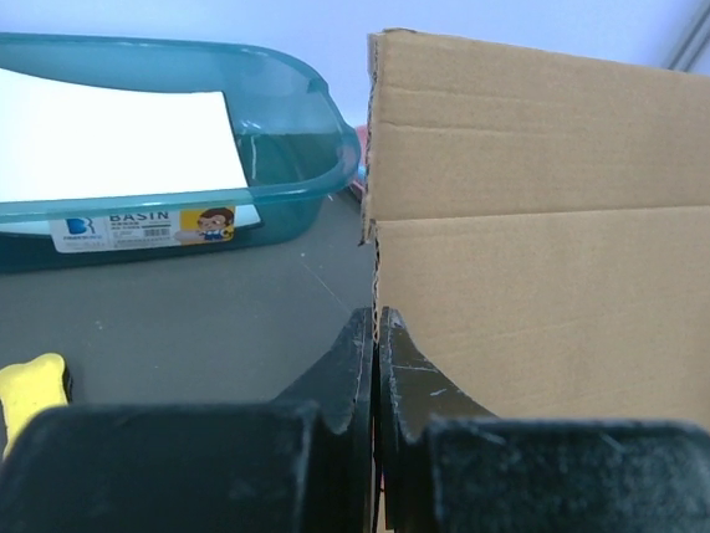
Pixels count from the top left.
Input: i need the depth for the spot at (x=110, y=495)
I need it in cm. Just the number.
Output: 3.2
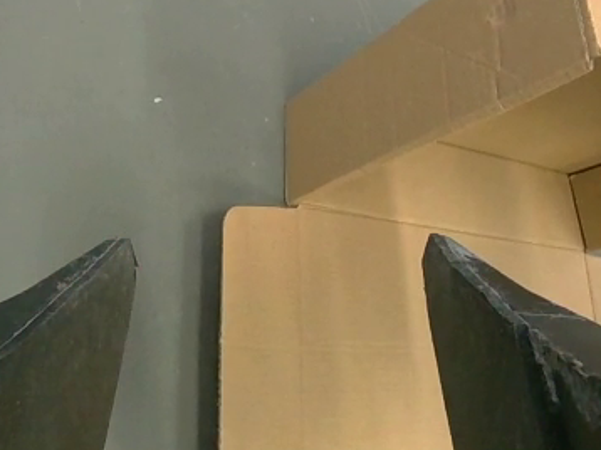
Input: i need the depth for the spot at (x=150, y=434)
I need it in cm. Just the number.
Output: 28.6
